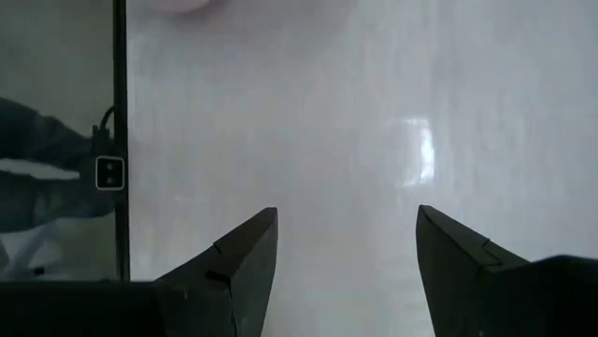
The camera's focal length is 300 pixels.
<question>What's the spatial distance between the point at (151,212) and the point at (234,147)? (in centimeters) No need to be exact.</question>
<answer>approx 15 cm</answer>
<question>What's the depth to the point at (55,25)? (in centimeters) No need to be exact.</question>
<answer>That's 141 cm.</answer>
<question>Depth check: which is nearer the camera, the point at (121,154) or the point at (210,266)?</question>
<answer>The point at (210,266), I think.</answer>
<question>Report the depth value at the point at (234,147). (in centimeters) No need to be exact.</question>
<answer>Looks like 41 cm.</answer>
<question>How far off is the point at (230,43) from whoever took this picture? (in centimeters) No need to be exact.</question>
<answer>The point at (230,43) sits about 41 cm away.</answer>
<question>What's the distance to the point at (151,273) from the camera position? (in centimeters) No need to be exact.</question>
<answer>43 cm or so.</answer>
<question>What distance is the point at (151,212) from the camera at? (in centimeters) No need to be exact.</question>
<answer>It's roughly 42 cm from the lens.</answer>
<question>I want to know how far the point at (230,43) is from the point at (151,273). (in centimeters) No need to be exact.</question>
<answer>It comes to 34 cm.</answer>
